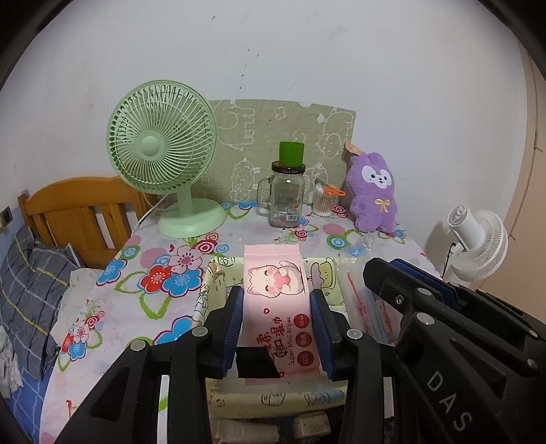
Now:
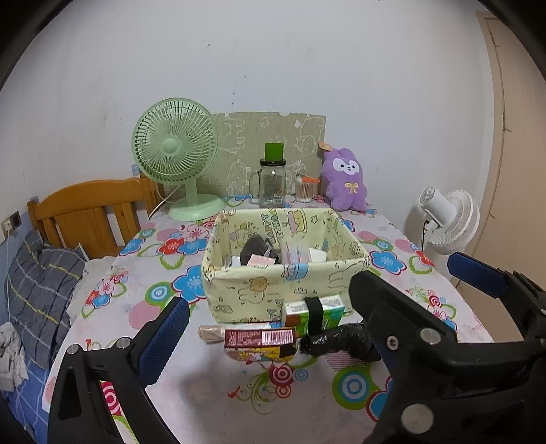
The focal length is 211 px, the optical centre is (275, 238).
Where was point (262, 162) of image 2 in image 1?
[275, 167]
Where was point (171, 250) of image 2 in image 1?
[155, 285]
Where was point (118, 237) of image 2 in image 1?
[108, 240]
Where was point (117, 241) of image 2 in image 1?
[108, 243]
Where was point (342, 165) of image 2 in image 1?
[373, 175]
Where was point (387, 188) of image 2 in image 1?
[415, 202]
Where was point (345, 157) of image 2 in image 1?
[376, 164]
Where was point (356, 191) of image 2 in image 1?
[386, 209]
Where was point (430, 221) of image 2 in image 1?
[457, 244]
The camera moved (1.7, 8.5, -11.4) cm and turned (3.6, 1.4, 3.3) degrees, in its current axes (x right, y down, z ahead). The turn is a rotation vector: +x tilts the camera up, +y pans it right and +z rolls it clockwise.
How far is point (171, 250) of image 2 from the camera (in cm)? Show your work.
Match in image 1: (155, 285)
Lens distortion: too large to triangulate
Estimated depth: about 41.3 cm
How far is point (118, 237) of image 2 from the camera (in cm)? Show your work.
Match in image 1: (108, 240)
Lens distortion: too large to triangulate
Estimated depth: about 71.3 cm
